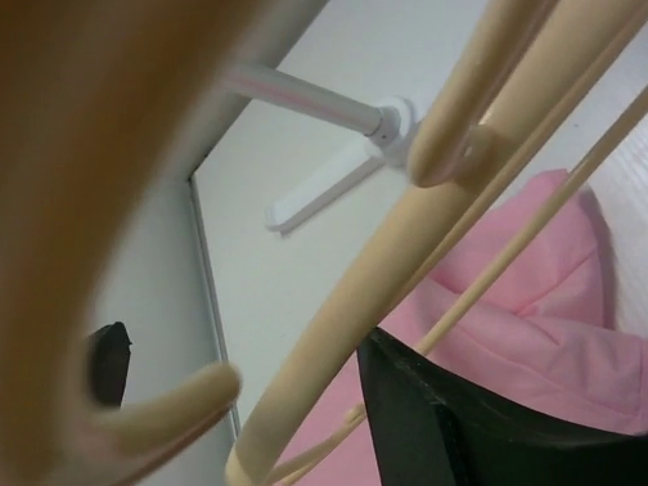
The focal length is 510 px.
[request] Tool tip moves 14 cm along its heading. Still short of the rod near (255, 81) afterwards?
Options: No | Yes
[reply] Yes
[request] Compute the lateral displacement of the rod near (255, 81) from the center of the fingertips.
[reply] 0.2 cm to the right
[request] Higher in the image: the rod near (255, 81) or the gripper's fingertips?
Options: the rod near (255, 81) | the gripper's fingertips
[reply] the rod near (255, 81)
